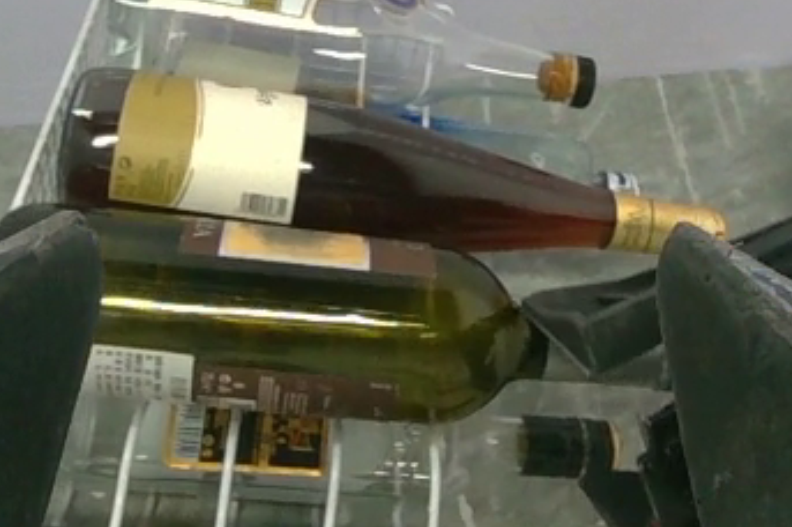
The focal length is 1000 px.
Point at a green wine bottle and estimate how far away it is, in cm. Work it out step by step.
Location: (287, 322)
Opposite edges: (302, 414), (321, 235)
Apparent span = √((321 - 302)² + (414 - 235)²) = 180 px
Actual span ≈ 7.0 cm
Distance from the camera = focal length · actual span / apparent span = 1000 · 7.0 / 180 = 38.9 cm
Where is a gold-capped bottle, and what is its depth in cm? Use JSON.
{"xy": [178, 144], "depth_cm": 43.8}
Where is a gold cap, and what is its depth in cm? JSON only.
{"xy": [647, 209], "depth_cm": 49.8}
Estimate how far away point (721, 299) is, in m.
0.118
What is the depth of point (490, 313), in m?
0.410
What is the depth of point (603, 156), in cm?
73.4
